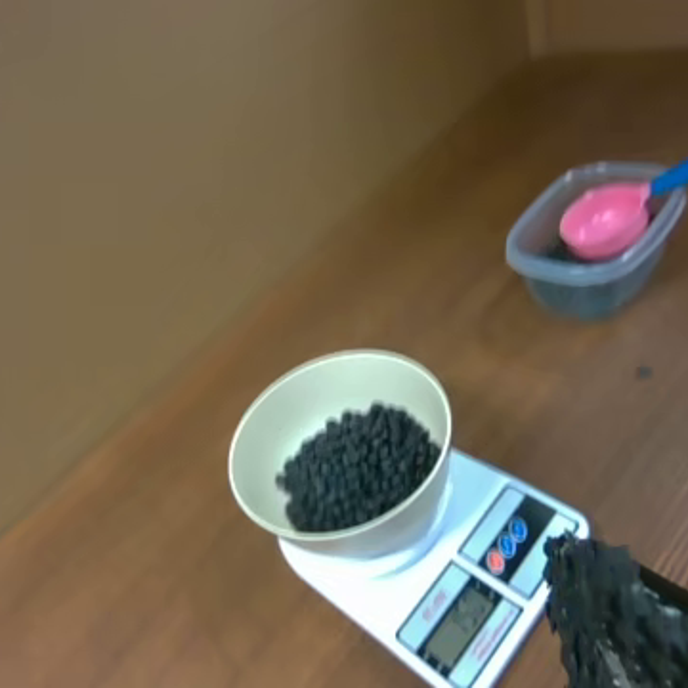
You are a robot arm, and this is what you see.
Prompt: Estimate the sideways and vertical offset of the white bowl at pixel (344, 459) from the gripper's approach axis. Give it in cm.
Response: right 5.3 cm; down 21.5 cm

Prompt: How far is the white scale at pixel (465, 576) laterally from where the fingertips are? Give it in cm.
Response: right 12.9 cm

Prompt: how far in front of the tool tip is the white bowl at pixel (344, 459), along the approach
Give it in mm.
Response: 317 mm

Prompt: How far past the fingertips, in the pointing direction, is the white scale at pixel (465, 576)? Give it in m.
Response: 0.237 m

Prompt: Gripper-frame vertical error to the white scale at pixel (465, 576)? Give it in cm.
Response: down 25.2 cm

